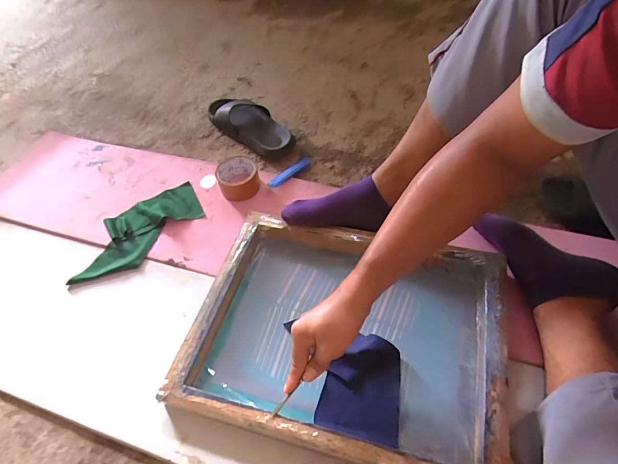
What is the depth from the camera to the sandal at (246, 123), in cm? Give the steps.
Edge pixels: (213, 102), (288, 147)
Physical size parallel to the image plane ≈ 21.8 cm
Apparent size = √((288 − 213)² + (147 − 102)²) = 87 px
Focal length ≈ 370 px
Distance = focal length × physical size / apparent size = 370 × 21.8 / 87 = 92.7 cm
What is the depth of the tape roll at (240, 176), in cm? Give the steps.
Edge pixels: (237, 156), (237, 201)
Physical size parallel to the image plane ≈ 9.6 cm
Apparent size = 201 − 156 = 45 px
Distance = focal length × physical size / apparent size = 370 × 9.6 / 45 = 78.9 cm
